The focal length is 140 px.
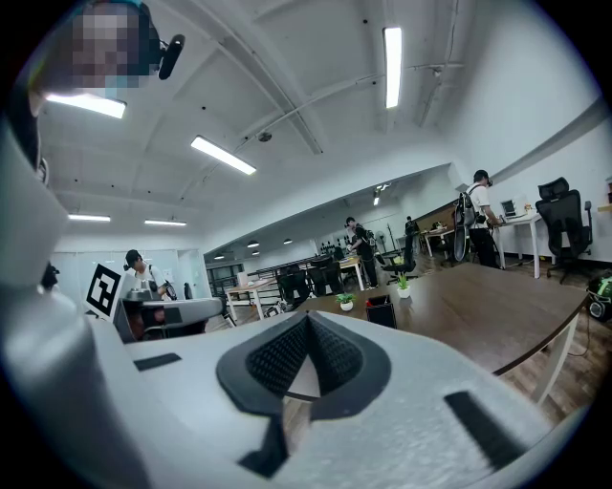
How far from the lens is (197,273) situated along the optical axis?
4.692 meters

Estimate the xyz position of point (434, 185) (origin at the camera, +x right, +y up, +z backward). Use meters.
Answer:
(3.643, 1.529, -3.184)

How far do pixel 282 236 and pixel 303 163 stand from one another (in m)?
2.694

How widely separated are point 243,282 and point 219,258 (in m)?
2.372

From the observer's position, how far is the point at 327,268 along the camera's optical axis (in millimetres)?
2142

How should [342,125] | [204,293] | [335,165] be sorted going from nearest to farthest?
[342,125], [335,165], [204,293]

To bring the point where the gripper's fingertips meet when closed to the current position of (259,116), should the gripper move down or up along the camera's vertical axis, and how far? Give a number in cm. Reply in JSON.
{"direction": "up", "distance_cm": 226.0}

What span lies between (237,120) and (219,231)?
364.5 centimetres

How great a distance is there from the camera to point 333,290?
2.264 meters

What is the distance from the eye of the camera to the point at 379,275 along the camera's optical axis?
12.563ft

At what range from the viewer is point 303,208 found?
3.365 metres

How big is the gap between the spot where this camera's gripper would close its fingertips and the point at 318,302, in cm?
98.2

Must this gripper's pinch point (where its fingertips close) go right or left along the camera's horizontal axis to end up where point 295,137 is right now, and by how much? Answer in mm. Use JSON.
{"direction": "left", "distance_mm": 269}

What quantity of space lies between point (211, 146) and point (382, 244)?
5474mm

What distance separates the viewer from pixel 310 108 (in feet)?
6.474

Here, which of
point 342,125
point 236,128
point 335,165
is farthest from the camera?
point 335,165

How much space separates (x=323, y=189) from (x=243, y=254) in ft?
12.353

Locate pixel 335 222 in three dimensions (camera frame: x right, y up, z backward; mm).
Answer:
(1019, 628, -5257)

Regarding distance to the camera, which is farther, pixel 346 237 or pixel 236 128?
pixel 346 237

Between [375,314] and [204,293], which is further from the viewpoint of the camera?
[204,293]

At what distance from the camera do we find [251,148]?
2730 mm

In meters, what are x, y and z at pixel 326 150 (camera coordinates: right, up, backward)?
(0.455, 2.150, -3.145)

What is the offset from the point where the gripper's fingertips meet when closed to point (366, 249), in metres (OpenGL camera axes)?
(1.288, -0.185, -2.876)

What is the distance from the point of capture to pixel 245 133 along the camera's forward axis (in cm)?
232.4

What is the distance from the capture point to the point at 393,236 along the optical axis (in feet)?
15.778

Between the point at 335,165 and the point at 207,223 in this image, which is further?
the point at 207,223

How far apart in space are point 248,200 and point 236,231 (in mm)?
1050
